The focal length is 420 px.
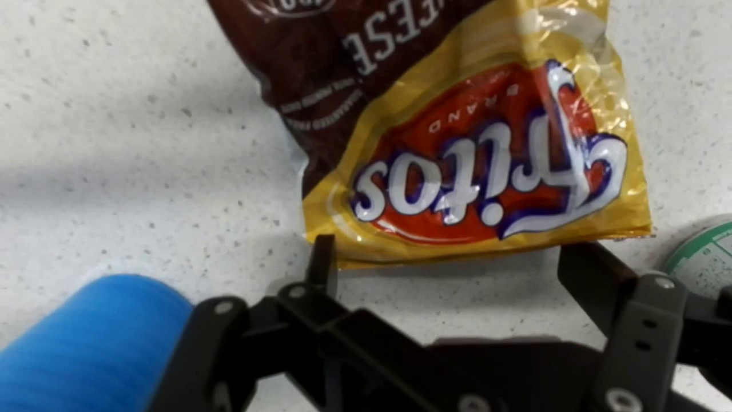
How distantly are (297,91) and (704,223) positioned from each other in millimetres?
163

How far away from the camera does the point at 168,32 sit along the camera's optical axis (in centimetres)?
13.6

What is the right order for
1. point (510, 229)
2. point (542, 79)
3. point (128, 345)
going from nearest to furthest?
point (542, 79) → point (510, 229) → point (128, 345)

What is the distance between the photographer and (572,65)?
4.22 inches

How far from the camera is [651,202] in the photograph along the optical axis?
0.159m

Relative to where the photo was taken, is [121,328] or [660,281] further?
[121,328]

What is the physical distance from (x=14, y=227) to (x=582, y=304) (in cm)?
22.0

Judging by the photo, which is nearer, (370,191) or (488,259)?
(370,191)

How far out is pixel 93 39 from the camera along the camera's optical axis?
0.137m

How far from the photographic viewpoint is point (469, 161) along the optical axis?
12.3 cm

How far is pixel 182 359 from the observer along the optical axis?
87 millimetres

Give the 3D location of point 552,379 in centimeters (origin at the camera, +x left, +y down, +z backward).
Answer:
(-3.6, 3.5, -8.3)

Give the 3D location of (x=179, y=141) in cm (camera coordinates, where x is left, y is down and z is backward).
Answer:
(6.9, -2.2, -15.2)

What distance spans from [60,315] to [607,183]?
191 millimetres

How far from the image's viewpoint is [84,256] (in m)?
0.176

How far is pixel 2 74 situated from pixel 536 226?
0.184 metres

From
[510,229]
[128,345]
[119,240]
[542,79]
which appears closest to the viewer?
[542,79]

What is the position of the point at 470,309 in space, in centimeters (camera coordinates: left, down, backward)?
(-4.4, 4.8, -18.4)

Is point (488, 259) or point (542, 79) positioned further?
point (488, 259)

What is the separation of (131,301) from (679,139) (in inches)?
8.46

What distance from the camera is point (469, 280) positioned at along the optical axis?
6.98 inches

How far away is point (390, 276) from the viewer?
177 millimetres
